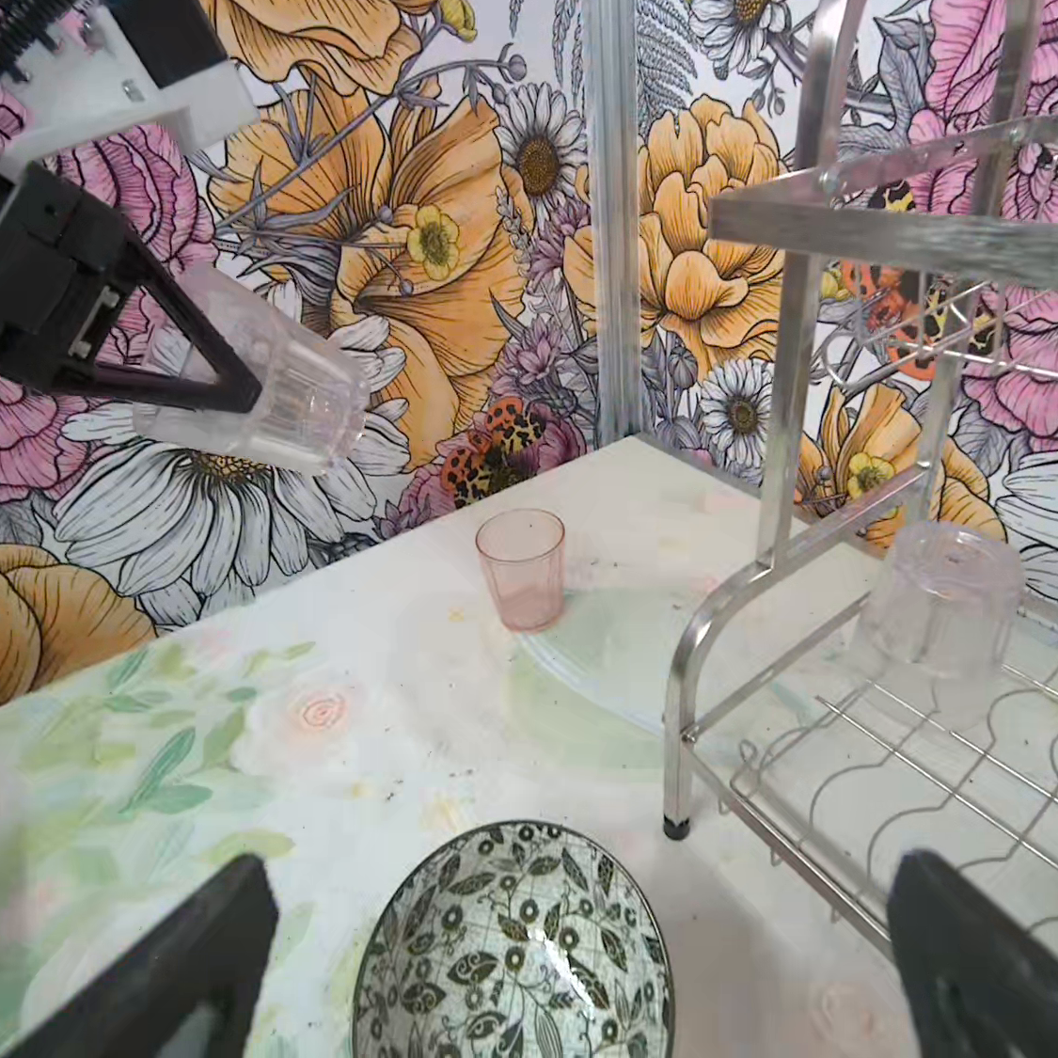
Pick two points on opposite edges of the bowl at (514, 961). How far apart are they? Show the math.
True size ≈ 11.3 cm
Edges: (371, 939), (661, 939)
Apparent size = 661 − 371 = 290 px
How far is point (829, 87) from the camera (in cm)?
23.2
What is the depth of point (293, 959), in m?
0.342
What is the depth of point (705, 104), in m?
0.620
